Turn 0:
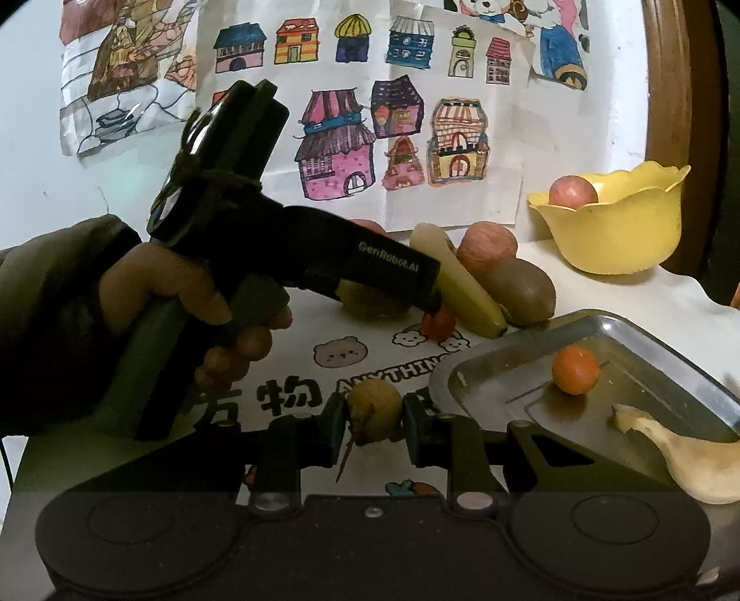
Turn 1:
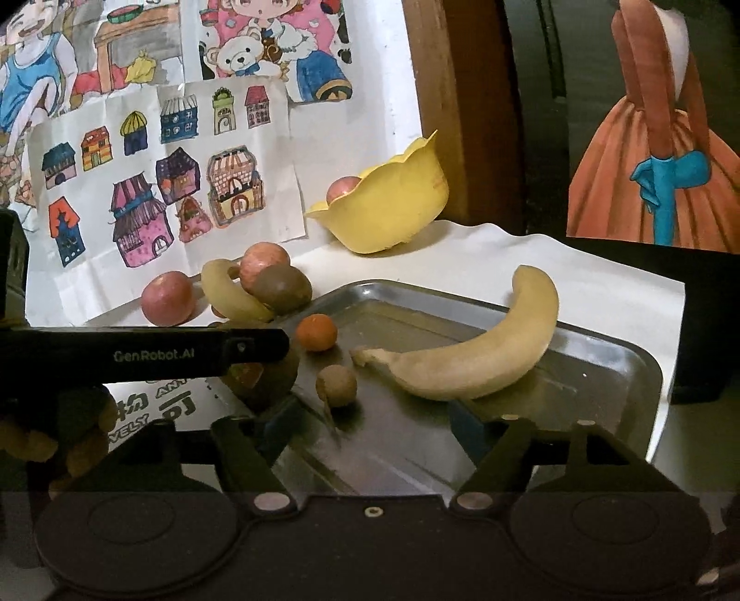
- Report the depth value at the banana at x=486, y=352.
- 19.7cm
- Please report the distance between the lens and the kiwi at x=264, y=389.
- 20.3cm
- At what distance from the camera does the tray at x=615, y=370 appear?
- 19.2cm
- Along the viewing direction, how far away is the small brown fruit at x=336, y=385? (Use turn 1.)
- 20.6cm
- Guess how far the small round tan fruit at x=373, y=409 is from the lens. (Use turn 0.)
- 11.8cm
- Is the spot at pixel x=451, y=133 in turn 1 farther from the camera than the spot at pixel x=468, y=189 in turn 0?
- Yes
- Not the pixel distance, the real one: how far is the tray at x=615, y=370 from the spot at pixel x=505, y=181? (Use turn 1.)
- 53.8cm
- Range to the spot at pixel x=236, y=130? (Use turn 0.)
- 12.3cm
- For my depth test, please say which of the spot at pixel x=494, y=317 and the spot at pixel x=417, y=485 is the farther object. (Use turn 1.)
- The spot at pixel x=494, y=317
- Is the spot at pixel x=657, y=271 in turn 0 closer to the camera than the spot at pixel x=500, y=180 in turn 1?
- Yes
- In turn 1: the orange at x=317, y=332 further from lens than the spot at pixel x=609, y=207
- No
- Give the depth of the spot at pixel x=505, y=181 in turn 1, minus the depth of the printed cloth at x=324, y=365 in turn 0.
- 38.6cm
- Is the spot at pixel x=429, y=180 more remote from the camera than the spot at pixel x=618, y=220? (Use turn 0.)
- Yes
